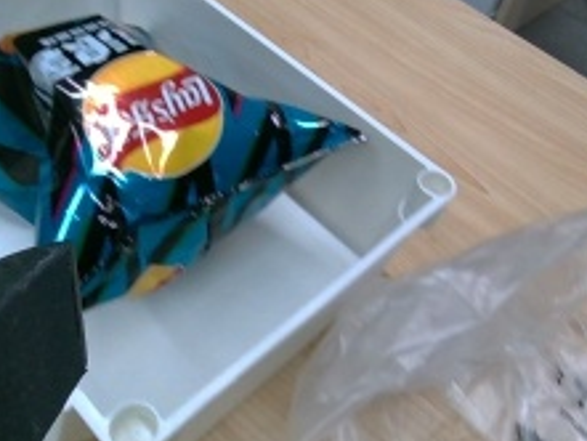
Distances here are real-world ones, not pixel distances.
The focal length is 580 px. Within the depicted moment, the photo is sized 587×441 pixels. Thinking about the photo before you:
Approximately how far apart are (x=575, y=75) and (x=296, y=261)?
1.038ft

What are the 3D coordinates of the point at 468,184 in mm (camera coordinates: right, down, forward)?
(118, -24, 388)

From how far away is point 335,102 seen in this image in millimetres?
297

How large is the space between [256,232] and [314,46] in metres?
0.189

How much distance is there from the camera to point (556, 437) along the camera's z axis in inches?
11.33

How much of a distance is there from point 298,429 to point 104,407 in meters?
0.105

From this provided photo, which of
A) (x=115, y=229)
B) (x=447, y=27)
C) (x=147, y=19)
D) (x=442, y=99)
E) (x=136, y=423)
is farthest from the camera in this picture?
(x=447, y=27)

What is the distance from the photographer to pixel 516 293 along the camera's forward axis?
0.741 feet

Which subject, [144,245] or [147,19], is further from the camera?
[147,19]

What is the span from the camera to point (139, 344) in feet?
0.935

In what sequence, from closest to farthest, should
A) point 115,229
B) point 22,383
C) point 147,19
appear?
point 22,383, point 115,229, point 147,19

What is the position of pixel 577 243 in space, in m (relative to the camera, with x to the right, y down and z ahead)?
(0.120, 0.010, 0.242)

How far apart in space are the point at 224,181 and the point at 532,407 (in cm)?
19.5

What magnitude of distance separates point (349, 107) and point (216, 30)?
0.333ft

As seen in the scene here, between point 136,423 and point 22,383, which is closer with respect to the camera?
point 22,383

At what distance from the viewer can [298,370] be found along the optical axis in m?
0.292

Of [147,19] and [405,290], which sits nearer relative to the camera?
[405,290]

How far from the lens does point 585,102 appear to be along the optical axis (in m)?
0.461

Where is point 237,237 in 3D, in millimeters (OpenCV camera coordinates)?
(-32, 10, 332)

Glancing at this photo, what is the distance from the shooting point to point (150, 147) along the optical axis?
0.231 m

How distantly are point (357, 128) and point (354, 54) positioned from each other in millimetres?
182

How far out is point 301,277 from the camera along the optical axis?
1.057ft

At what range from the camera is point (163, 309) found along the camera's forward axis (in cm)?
29.8
